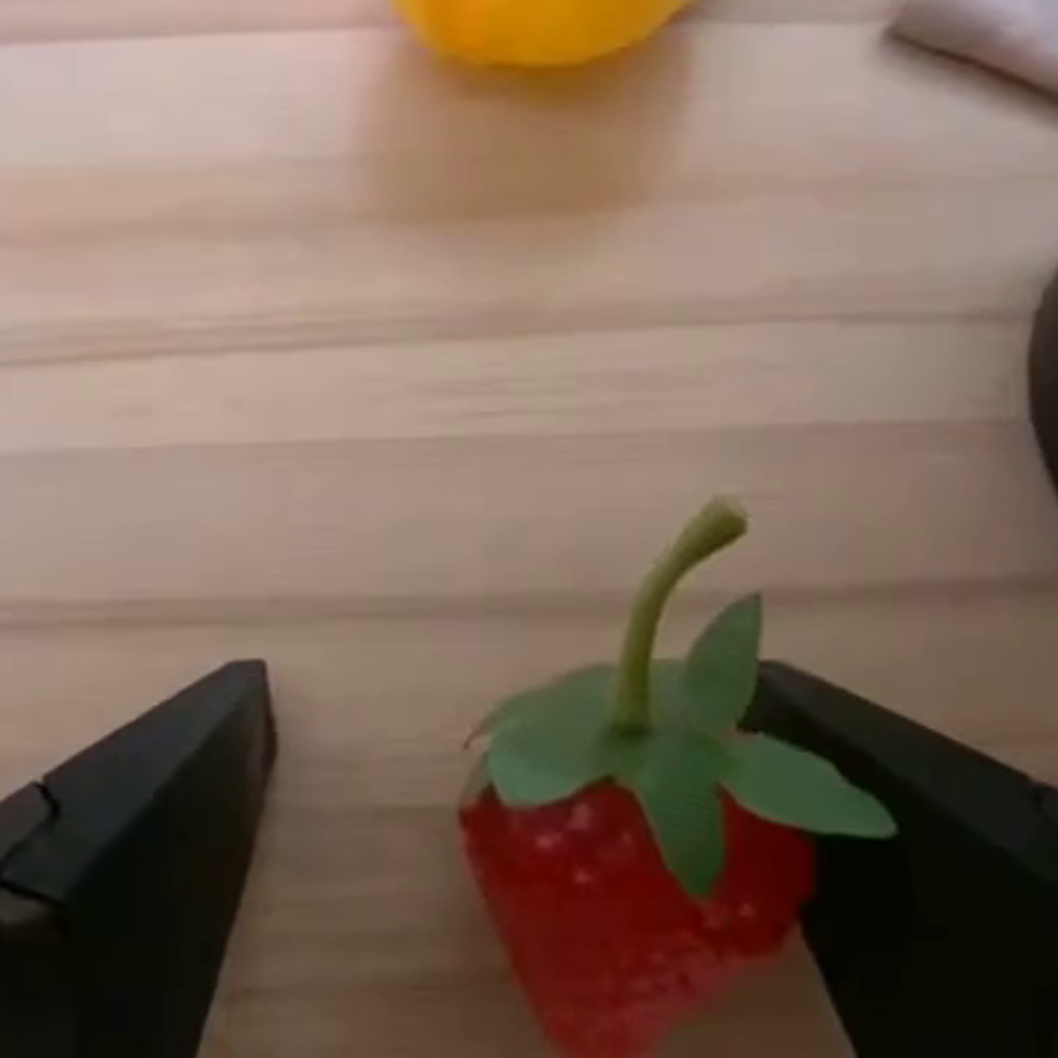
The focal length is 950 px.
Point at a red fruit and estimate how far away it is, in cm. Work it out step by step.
Pixel: (627, 950)
Endpoints: (495, 919), (794, 919)
Span in pixels = 794 − 495 = 299 px
Actual span ≈ 2.5 cm
Distance from the camera = focal length × actual span / span in pixels = 950 × 2.5 / 299 = 7.9 cm
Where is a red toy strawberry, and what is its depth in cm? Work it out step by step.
Pixel: (642, 812)
Endpoints: (556, 683), (790, 927)
Span in pixels = √((790 − 556)² + (927 − 683)²) = 338 px
Actual span ≈ 2.7 cm
Distance from the camera = focal length × actual span / span in pixels = 950 × 2.7 / 338 = 7.6 cm
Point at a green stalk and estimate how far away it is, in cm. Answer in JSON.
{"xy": [633, 700], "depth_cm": 8.0}
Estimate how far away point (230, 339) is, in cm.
12.4
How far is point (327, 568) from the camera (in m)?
0.11
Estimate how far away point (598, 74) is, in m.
0.14
